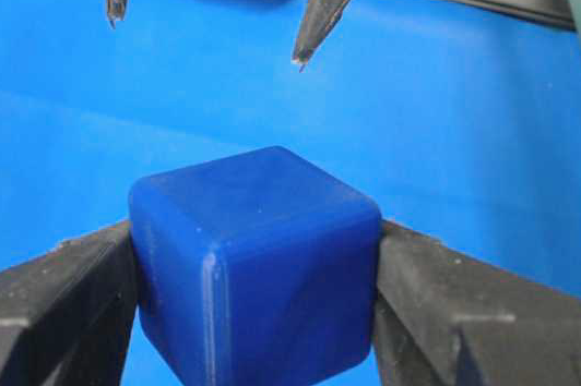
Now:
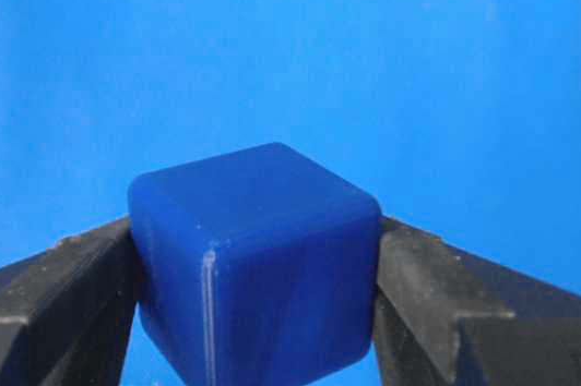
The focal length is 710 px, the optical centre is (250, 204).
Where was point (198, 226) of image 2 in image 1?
moved
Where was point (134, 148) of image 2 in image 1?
hidden
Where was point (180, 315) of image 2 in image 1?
moved
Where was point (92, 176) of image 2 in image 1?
hidden
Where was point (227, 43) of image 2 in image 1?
hidden
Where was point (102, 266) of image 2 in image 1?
on the gripper
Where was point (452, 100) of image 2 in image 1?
hidden
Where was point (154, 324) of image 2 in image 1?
on the gripper
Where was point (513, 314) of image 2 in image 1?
on the gripper
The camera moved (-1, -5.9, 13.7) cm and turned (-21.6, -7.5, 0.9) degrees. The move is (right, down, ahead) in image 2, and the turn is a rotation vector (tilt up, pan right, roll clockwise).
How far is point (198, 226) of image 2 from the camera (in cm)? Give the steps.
In image 1: it moved, so can't triangulate
Depth by eye ≈ 12.7 cm
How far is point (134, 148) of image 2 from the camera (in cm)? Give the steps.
In image 1: hidden, so can't triangulate
Depth by eye ≈ 29.7 cm
